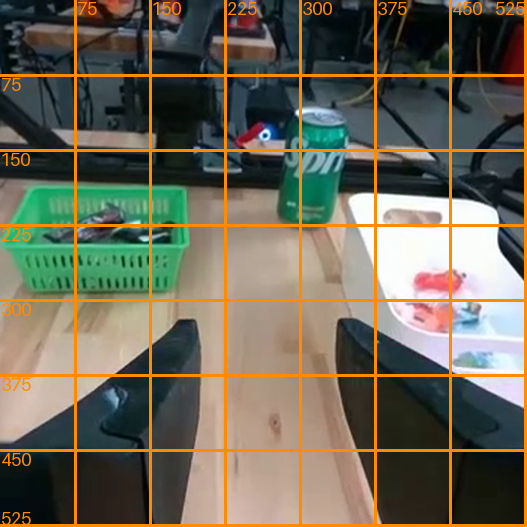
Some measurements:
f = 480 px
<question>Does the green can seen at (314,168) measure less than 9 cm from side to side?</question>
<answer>yes</answer>
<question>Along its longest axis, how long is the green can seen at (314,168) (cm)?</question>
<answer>approximately 12.7 cm</answer>
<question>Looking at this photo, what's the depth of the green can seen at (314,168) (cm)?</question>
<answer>approximately 50.0 cm</answer>
